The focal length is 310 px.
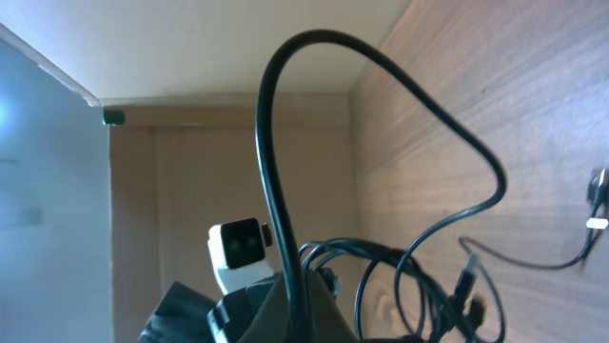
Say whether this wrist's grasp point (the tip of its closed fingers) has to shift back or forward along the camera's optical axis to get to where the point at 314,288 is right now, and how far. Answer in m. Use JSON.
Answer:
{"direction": "back", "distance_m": 0.017}

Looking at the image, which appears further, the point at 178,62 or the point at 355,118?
the point at 355,118

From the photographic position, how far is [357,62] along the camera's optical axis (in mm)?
787

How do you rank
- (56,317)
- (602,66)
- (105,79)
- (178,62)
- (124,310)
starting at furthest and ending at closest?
(56,317) → (124,310) → (105,79) → (178,62) → (602,66)

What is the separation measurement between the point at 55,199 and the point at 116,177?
1.662 meters

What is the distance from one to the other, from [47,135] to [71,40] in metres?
1.983

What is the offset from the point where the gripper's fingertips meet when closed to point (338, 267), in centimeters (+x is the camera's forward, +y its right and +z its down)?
(81.7, 10.9, 25.0)

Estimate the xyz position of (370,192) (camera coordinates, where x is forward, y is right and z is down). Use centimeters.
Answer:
(82.3, 18.4, 5.9)

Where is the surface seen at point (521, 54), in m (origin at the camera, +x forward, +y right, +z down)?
(0.328, 0.237, -0.124)

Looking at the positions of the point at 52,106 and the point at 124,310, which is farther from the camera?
the point at 52,106

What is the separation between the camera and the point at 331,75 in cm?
86.0

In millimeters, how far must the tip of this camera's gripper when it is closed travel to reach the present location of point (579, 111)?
315

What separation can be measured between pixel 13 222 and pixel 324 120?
238.6cm

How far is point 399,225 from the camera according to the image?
654mm

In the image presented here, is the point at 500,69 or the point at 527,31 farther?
the point at 500,69

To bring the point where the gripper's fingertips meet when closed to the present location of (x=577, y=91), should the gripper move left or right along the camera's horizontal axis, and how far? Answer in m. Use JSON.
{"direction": "right", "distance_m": 0.245}

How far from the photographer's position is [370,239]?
2.748 ft

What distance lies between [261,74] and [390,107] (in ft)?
1.188

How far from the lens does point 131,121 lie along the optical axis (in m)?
0.938

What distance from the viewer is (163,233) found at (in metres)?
0.917

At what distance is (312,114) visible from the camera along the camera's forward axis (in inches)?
38.11

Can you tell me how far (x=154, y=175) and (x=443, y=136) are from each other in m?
0.811

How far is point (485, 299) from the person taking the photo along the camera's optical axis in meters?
0.399

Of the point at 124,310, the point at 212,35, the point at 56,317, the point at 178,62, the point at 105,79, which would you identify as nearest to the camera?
the point at 212,35

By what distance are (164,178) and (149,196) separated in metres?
0.068

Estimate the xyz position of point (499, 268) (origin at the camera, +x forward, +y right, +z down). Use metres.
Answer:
(0.373, 0.241, 0.119)

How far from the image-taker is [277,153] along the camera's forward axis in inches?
37.50
